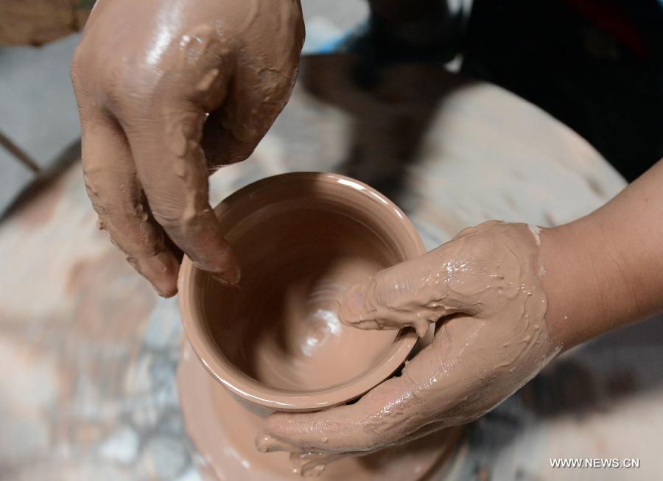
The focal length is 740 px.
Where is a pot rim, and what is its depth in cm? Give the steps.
Position in the image: (259, 388)
Endpoints: (237, 395), (381, 194)
Size in pixels = sqrt((381 - 237)^2 + (395 - 194)^2) = 247 px
Real size: about 10.9 cm
Depth = focal length * real size / size in pixels = 740 * 10.9 / 247 = 32.7 cm
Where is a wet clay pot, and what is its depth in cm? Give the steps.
Position in the image: (290, 320)
Endpoints: (253, 477), (328, 174)
Size in pixels = sqrt((328 - 253)^2 + (477 - 174)^2) = 312 px
Real size: about 16.5 cm
Depth = focal length * real size / size in pixels = 740 * 16.5 / 312 = 39.1 cm
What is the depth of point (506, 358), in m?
0.322
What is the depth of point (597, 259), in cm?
33.6
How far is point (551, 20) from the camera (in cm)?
62.5
